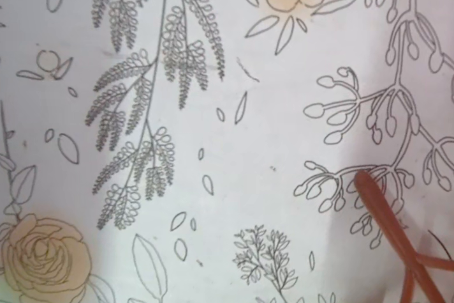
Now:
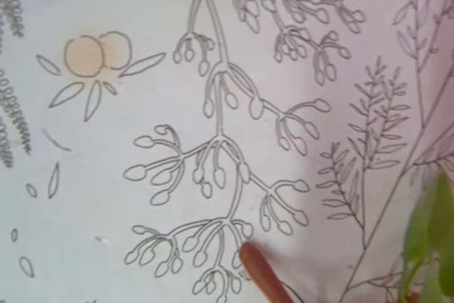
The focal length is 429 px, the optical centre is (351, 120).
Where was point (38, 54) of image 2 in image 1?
out of view
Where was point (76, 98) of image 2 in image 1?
[270, 31]
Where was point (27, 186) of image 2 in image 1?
[217, 110]
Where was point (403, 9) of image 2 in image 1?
out of view
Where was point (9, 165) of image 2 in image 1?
[203, 88]
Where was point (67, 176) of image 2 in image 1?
[253, 105]
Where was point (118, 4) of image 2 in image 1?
out of view
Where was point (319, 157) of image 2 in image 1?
out of view
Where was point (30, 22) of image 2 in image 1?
out of view
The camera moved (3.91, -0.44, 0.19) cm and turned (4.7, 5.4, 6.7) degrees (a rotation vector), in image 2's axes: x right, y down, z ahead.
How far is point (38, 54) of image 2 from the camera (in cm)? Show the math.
In image 1: out of view, so can't triangulate
Estimated depth ≈ 11.4 cm
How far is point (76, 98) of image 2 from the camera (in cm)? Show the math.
In image 1: (270, 31)
Lens distortion: small, but non-square pixels can throw off triangulation
Estimated depth ≈ 11.7 cm
